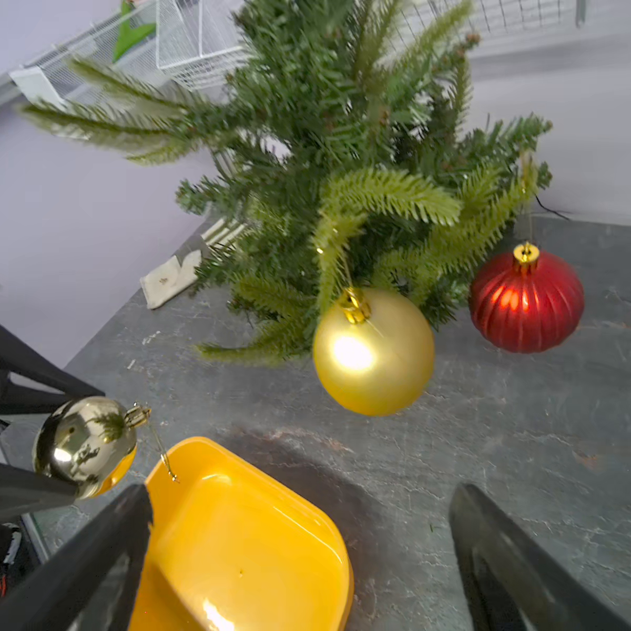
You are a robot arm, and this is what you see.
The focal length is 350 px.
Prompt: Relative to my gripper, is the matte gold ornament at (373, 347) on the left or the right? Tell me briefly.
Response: Looks like right.

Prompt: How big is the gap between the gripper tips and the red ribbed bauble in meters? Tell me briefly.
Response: Close to 0.159 meters.

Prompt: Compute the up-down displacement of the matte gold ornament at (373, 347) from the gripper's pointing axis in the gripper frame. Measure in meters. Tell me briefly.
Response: A correction of 0.012 meters up.

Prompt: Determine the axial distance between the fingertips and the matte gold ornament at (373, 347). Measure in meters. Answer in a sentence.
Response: I'd say 0.057 meters.

